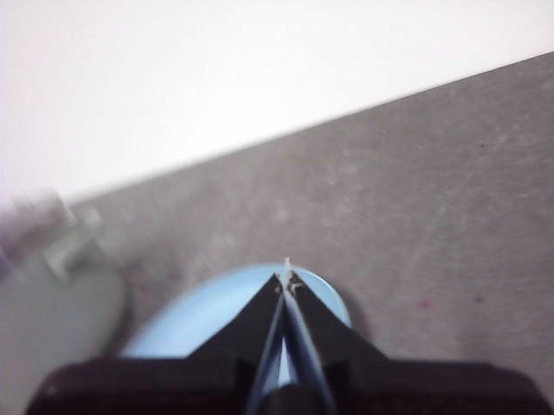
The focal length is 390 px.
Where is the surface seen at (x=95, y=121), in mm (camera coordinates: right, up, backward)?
(-392, 186, -867)

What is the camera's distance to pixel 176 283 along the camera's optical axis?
466mm

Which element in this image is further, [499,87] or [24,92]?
[24,92]

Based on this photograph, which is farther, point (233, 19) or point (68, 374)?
point (233, 19)

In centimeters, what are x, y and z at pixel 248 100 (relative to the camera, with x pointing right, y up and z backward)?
(-5.5, 21.2, -78.4)

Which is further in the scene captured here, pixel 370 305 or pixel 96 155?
pixel 96 155

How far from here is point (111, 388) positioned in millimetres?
52

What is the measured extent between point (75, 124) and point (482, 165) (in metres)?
0.815

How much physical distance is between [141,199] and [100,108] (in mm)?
221

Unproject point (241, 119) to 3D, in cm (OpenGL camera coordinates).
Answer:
(-7.3, 18.0, -80.9)

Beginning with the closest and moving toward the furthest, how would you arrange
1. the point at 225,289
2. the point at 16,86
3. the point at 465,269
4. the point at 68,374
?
the point at 68,374 → the point at 465,269 → the point at 225,289 → the point at 16,86

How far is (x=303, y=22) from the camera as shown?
68.8 centimetres

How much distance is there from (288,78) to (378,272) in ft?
1.662

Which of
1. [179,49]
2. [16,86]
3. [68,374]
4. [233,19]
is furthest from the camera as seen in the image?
[16,86]

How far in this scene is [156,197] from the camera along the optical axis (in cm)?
77.9

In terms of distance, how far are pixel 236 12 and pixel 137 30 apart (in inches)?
7.68

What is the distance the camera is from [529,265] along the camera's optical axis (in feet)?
0.941

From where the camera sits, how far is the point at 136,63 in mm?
781

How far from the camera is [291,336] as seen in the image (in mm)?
106

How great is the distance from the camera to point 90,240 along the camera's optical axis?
351 millimetres

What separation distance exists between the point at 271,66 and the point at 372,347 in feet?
2.362

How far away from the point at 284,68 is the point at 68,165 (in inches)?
22.35

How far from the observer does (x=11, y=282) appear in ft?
1.024
